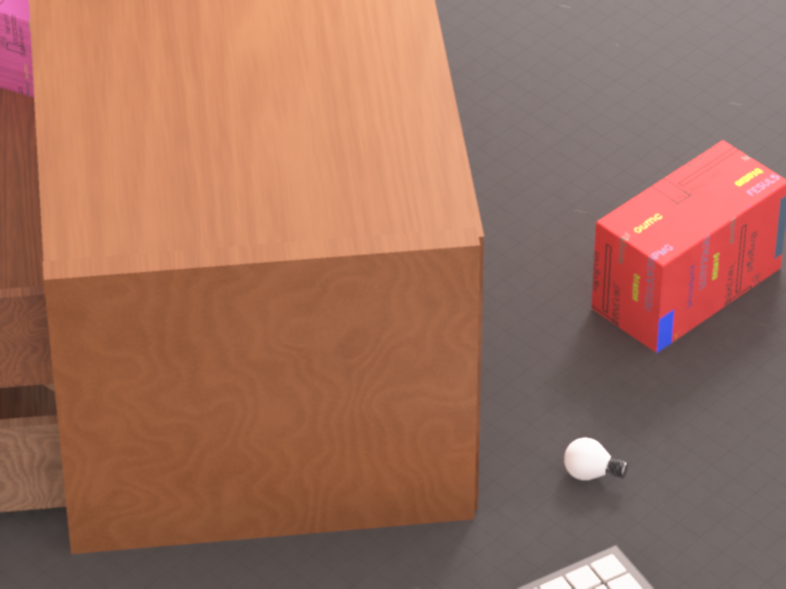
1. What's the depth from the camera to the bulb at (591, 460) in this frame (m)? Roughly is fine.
2.1
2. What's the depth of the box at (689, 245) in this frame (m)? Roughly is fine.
2.2
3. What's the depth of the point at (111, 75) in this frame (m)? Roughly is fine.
2.1
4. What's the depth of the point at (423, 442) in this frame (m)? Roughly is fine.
2.1
